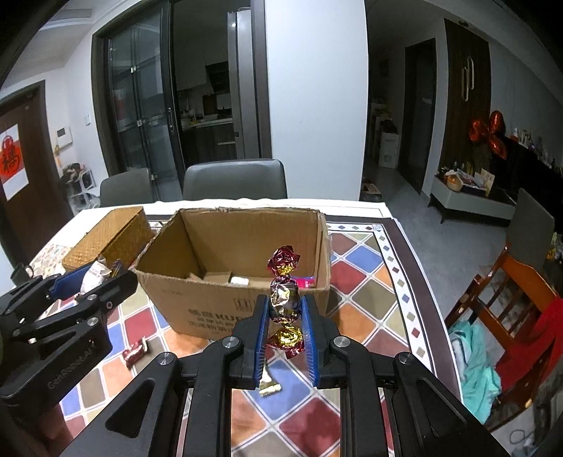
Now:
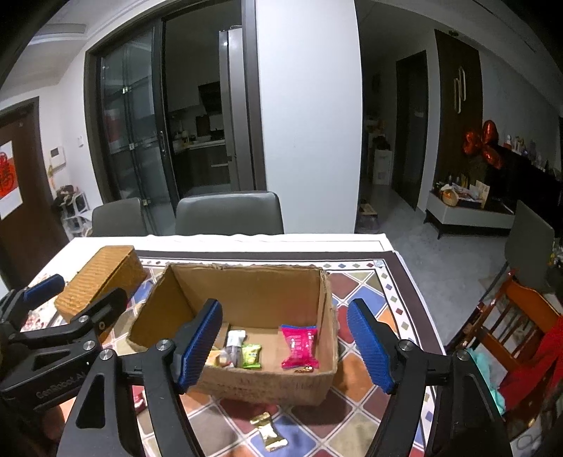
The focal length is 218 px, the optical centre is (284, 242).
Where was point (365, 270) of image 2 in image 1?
[364, 232]
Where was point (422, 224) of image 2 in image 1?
[425, 207]
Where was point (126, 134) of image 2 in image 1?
[134, 111]
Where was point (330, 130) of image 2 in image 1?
[336, 108]
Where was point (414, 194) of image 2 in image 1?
[419, 177]
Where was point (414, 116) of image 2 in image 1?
[422, 102]
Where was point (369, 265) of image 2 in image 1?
[368, 229]
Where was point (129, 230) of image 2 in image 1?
[137, 199]
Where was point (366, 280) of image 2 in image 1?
[364, 240]
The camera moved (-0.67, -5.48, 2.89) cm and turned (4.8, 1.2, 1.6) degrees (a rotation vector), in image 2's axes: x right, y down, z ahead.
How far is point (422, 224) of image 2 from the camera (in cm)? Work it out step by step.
Same point in image 1: (425, 207)
Lens distortion: too large to triangulate
Depth ≈ 214.4 cm
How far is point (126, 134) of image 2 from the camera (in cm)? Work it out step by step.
Same point in image 1: (134, 111)
Lens distortion: too large to triangulate
Depth ≈ 125.6 cm
